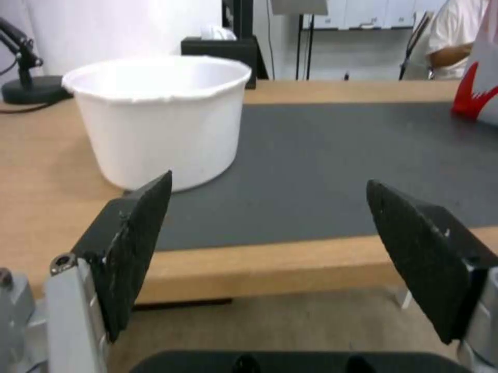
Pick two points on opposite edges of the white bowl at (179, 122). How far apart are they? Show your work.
Real span ≈ 18.3 cm
Edges: (84, 121), (240, 124)
Apparent span = √((240 − 84)² + (124 − 121)²) = 156 px
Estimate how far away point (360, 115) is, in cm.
54.0
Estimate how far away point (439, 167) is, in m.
0.361
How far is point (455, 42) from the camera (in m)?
1.738
